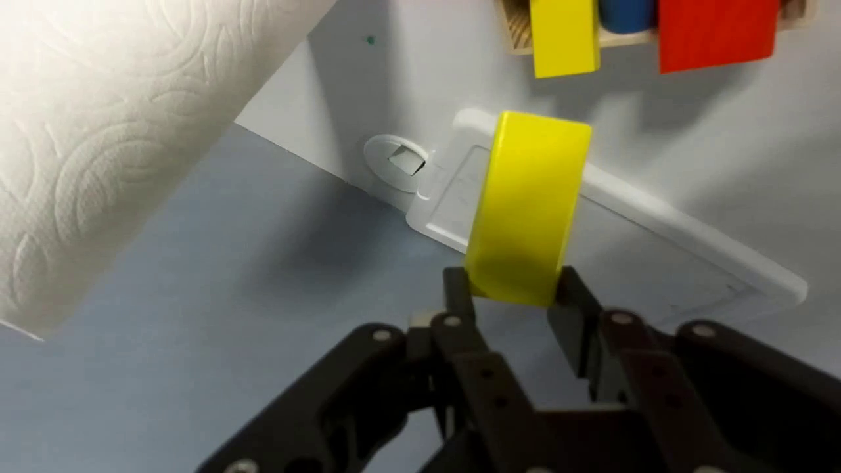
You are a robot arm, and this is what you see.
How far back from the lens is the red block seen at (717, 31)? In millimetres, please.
188 mm.
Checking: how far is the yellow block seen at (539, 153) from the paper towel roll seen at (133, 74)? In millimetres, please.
144 mm.
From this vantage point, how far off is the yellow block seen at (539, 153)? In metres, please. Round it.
0.15 m.
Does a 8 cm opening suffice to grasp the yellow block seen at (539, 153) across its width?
Yes.
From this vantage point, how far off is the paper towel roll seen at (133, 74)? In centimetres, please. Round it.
17 cm.
